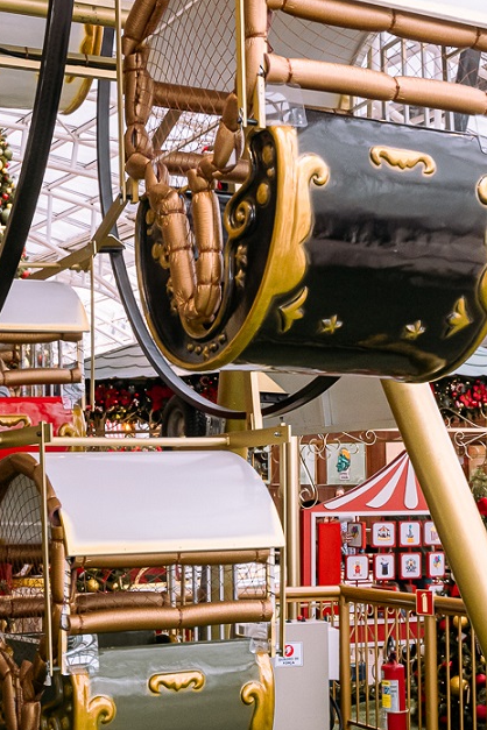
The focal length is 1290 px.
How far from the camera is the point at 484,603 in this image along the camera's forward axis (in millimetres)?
4501

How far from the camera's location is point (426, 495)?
4615 mm

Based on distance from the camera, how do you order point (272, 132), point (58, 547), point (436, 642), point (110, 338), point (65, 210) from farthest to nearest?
1. point (110, 338)
2. point (65, 210)
3. point (436, 642)
4. point (58, 547)
5. point (272, 132)

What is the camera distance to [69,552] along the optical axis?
136 inches

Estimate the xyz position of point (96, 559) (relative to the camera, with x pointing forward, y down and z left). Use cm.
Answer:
(358, 53, 40)

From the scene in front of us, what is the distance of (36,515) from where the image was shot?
4.00 metres

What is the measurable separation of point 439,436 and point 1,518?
155cm

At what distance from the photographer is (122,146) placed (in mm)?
3301

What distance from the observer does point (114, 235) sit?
167 inches

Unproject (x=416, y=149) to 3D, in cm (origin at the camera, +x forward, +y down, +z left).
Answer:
(299, -50, -40)

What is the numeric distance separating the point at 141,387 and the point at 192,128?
847cm

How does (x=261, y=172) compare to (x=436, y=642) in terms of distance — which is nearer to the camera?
(x=261, y=172)

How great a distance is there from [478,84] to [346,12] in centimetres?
46

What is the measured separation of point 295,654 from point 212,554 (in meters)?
3.47

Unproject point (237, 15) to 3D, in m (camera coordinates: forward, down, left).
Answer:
(2.78, -0.77, 0.01)

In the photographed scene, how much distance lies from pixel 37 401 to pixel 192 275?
95.1 inches

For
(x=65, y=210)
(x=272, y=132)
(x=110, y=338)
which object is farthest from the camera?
(x=110, y=338)

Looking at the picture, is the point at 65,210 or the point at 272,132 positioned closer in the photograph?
the point at 272,132

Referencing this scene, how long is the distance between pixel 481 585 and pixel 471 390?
8.01m

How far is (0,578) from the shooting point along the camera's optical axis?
4536 mm

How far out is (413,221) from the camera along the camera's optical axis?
9.73 feet

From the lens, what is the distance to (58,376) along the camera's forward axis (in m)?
5.73

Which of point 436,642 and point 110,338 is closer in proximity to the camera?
point 436,642
